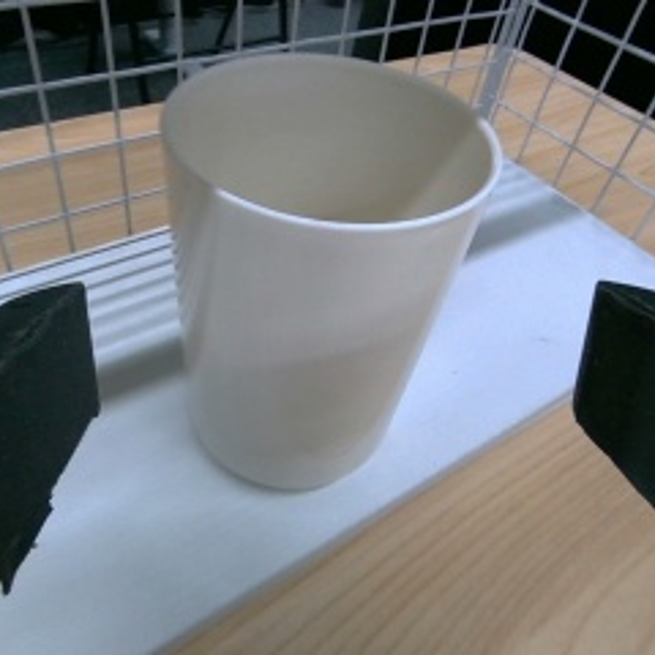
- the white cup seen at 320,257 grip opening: 6 cm
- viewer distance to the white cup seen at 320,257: 11 cm
